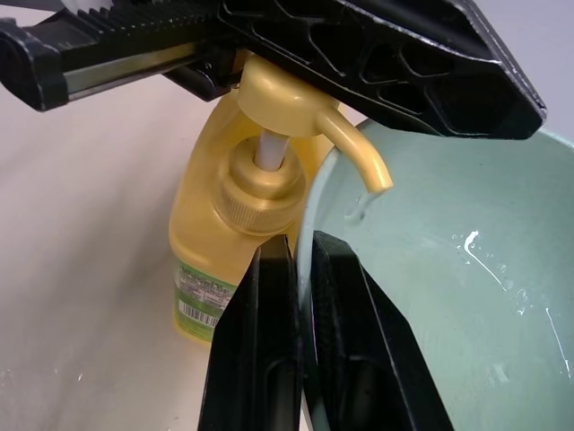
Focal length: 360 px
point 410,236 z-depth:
132 millimetres
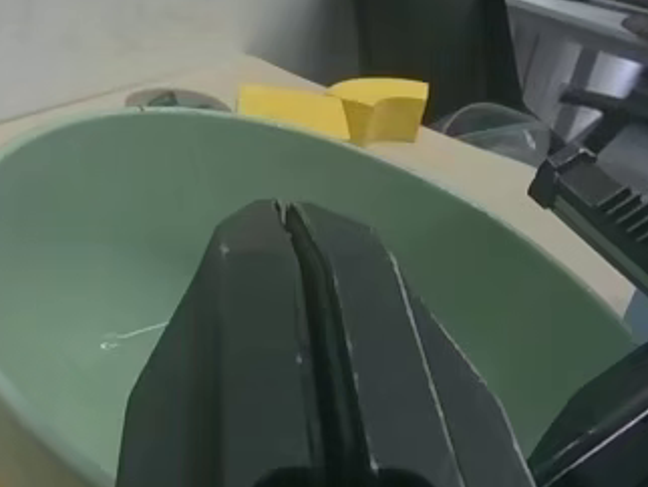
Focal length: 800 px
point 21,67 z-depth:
610 millimetres
